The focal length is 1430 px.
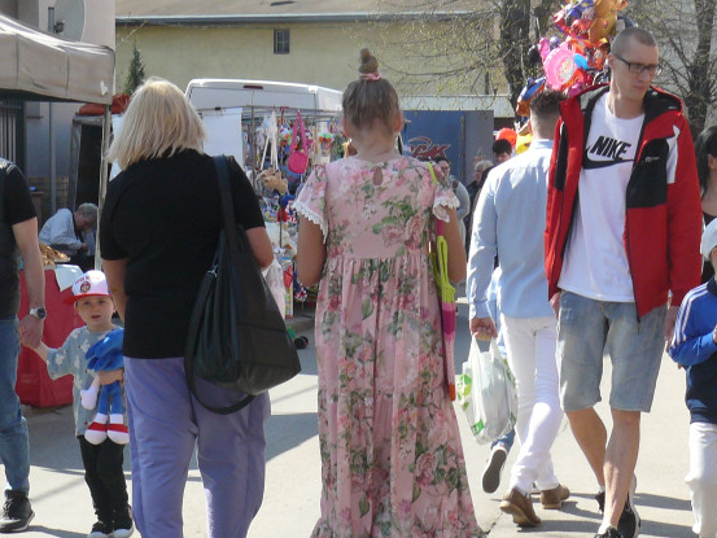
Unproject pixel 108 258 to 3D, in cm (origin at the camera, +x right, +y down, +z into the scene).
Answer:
(-90, -4, 514)

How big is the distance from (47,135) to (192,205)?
14668 mm

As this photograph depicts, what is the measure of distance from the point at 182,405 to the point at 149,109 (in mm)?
1054

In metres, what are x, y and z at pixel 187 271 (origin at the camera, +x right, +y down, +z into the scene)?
(-0.60, 0.01, 5.06)

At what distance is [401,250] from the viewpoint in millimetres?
4690

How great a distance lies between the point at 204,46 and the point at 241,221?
39.6m

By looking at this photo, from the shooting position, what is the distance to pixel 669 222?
217 inches

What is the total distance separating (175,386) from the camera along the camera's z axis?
5.09 metres

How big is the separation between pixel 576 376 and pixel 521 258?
3.30 ft

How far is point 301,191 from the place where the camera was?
4.85 metres

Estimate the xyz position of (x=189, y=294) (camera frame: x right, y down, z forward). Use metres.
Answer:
(-0.60, 0.09, 5.06)

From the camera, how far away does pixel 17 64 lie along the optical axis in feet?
33.3

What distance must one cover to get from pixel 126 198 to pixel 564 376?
1.92 m

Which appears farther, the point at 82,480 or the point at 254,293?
the point at 82,480

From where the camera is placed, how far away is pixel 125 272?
512cm

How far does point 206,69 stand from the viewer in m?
43.8

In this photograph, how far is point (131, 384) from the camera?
5.12 meters

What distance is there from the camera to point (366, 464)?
4729 mm

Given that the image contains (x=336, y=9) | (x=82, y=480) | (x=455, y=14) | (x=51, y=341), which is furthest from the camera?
(x=336, y=9)

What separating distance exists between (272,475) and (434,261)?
3.24 m

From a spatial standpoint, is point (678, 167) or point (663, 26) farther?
point (663, 26)

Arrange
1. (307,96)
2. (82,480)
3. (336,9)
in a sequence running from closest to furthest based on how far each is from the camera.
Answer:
(82,480)
(307,96)
(336,9)
